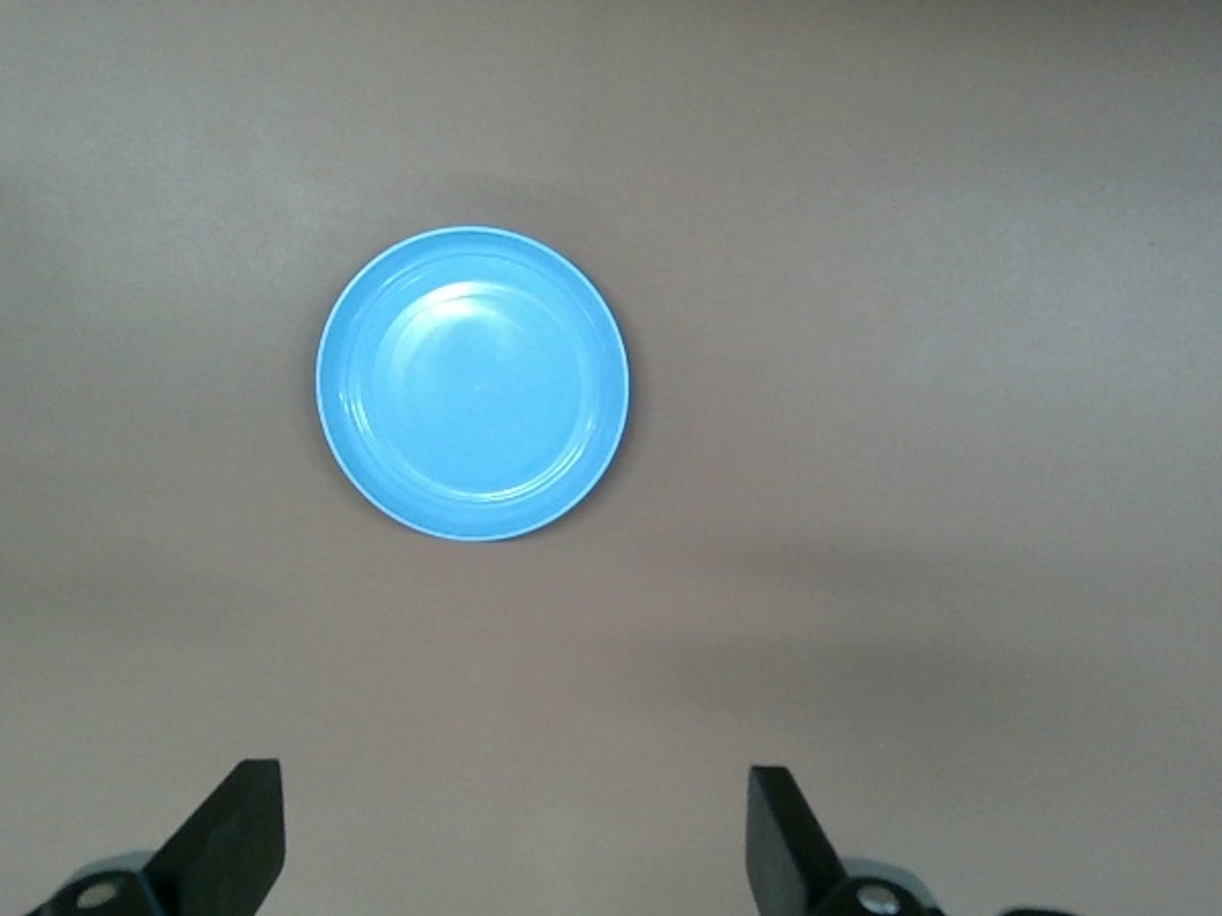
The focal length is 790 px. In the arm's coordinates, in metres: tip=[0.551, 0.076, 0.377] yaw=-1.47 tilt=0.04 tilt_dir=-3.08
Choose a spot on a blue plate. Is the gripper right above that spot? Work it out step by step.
Blue plate: pixel (472, 366)
Spot straight below the gripper: (553, 496)
Gap right in the image ~ -0.052 m
Gap up in the image ~ 0.086 m
Image right, in the arm's axes = (cos(yaw), sin(yaw)) = (cos(-1.47), sin(-1.47)) = (0.101, -0.995)
Image up, in the arm's axes = (-sin(yaw), cos(yaw)) = (0.995, 0.101)
Move = gap right * image right + gap up * image up = -0.052 * (0.101, -0.995) + 0.086 * (0.995, 0.101) = (0.080, 0.060) m
Goal = tip + move = (0.551, 0.076) + (0.080, 0.060) = (0.631, 0.136) m
Distance to move = sqrt(0.080**2 + 0.060**2) = 0.100 m
Lined up (within 0.02 m)? 0.100 >= 0.02, so no
